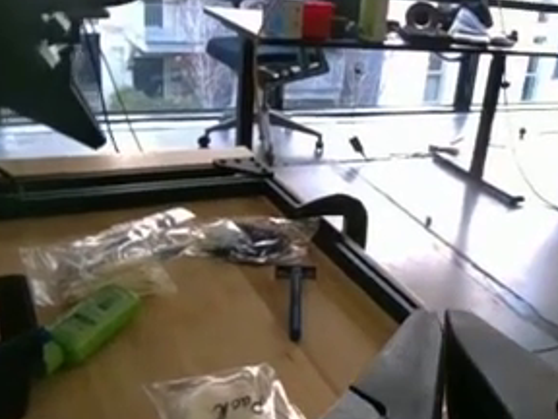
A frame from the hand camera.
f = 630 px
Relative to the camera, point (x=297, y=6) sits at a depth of 232.4 cm.
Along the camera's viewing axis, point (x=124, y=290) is 53.8 cm out.
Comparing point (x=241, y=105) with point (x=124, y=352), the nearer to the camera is point (x=124, y=352).
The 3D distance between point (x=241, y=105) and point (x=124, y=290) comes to 220.6 cm.
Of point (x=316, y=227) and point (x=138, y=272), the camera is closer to point (x=138, y=272).
